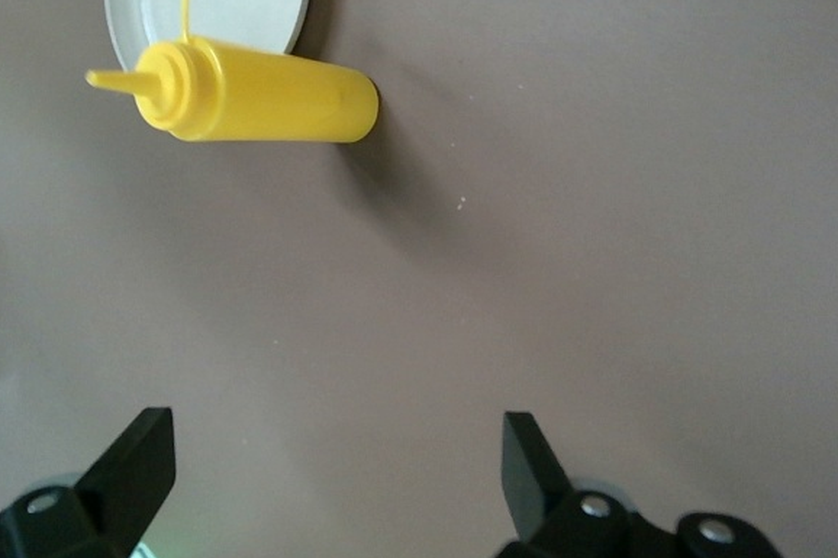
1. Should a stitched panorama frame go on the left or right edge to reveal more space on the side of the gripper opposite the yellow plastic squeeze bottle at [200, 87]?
Right.
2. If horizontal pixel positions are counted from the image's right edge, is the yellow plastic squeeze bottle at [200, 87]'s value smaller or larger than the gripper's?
Larger.
